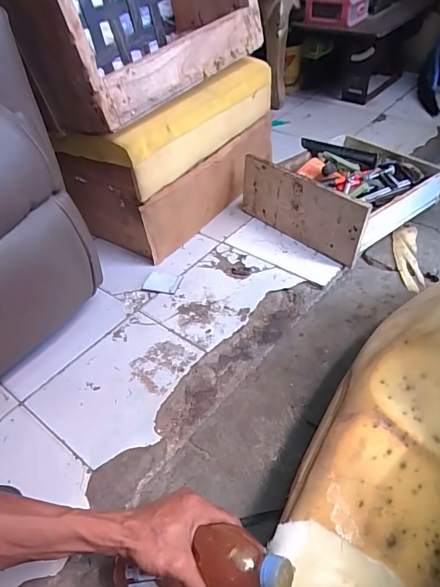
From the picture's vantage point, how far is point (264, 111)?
3.754 ft

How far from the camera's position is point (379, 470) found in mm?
482

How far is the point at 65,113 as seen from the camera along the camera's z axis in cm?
85.7

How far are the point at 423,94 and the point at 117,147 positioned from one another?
4.252 ft

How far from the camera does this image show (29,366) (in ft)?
2.623

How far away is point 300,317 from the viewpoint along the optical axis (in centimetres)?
86.4

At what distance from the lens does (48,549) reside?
0.362 metres

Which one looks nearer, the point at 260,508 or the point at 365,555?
the point at 365,555

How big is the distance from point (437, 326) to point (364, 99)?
127.2cm

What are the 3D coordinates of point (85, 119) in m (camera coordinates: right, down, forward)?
(-0.261, -0.331, 0.831)

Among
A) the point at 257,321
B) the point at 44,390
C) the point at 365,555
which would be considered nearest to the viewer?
the point at 365,555

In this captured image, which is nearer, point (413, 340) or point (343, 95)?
point (413, 340)

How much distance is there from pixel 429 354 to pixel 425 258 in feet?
1.374

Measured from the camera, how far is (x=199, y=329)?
0.842 metres

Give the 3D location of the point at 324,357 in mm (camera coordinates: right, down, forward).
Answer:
(203, 126, 771)

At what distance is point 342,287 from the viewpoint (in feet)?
3.015

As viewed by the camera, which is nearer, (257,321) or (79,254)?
(79,254)

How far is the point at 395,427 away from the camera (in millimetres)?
518

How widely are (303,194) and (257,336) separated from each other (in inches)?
14.31

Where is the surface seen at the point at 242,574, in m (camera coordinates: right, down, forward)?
(0.021, 0.261, 0.345)

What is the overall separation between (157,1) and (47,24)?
1.473 feet

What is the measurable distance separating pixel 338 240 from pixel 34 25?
2.289 ft

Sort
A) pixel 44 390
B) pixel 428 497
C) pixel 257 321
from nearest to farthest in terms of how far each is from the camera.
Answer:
pixel 428 497, pixel 44 390, pixel 257 321
